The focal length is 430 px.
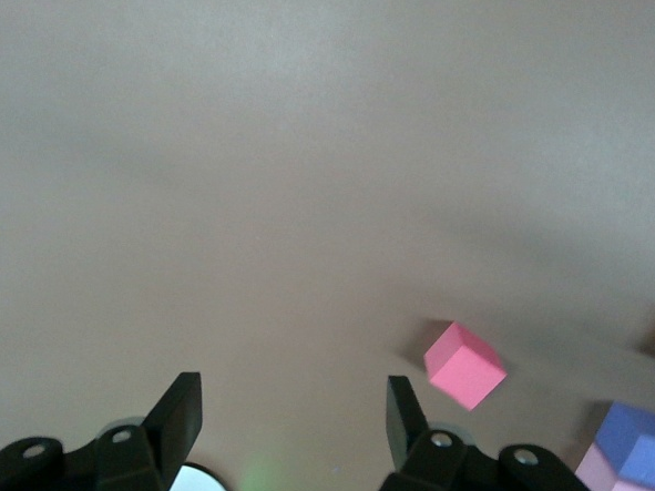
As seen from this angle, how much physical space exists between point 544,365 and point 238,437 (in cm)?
42.6

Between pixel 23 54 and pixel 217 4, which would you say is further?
pixel 23 54

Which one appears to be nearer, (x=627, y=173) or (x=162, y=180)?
(x=627, y=173)

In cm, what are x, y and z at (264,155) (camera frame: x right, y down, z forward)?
(-7.4, -10.5, 49.9)

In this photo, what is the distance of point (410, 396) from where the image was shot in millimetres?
140

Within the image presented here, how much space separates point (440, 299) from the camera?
52.2cm

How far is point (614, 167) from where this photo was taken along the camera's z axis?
1.495 ft

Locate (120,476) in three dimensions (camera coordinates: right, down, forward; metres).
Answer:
(-0.046, 0.052, 0.095)

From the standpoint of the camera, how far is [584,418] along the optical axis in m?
0.541

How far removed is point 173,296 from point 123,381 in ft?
0.549

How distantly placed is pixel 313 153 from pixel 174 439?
39.8 centimetres

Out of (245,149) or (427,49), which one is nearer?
(427,49)

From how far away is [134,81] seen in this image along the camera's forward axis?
494mm

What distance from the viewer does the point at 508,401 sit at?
548 millimetres

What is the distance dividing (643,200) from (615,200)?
0.089 feet

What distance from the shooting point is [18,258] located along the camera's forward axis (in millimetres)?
582

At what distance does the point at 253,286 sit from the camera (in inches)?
21.58
